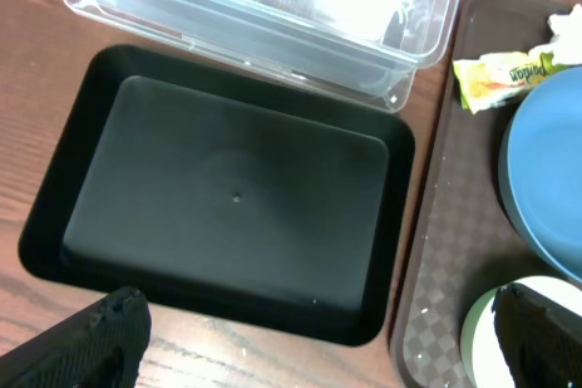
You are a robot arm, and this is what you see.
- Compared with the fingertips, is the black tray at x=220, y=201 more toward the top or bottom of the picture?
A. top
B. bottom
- A. top
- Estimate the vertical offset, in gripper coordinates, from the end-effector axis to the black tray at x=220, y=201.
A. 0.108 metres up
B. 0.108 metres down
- B. 0.108 metres down
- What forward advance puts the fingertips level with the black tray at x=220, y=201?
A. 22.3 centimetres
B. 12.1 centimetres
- A. 22.3 centimetres
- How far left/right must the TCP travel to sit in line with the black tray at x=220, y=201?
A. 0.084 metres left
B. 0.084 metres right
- A. 0.084 metres left
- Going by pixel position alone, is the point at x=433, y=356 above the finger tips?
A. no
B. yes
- A. no
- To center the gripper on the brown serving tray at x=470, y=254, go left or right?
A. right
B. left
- A. right
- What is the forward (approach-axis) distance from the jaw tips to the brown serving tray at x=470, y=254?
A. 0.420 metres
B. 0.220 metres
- B. 0.220 metres
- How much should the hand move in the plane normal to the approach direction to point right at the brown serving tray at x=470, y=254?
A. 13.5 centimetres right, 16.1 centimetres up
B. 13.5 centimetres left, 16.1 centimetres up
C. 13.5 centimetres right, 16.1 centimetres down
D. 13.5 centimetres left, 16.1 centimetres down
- C. 13.5 centimetres right, 16.1 centimetres down
